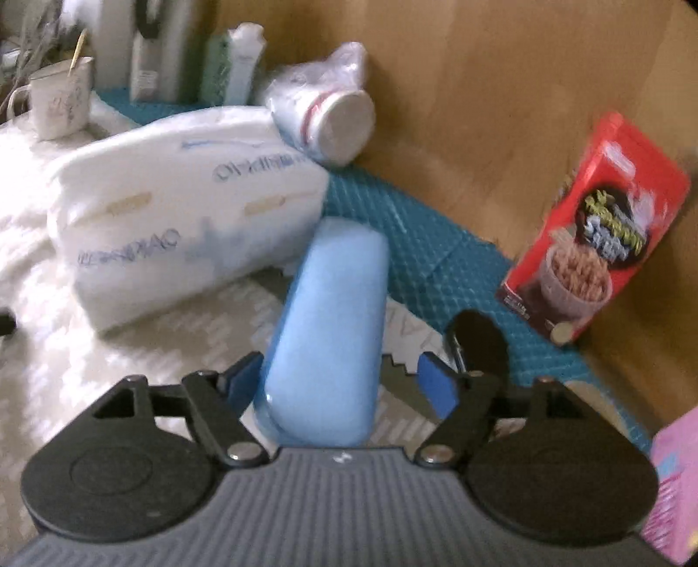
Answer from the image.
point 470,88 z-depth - 12.3 inches
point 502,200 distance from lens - 14.0 inches
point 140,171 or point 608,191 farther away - point 608,191
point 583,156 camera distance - 8.3 inches
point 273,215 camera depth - 7.2 inches
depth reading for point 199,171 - 6.0 inches
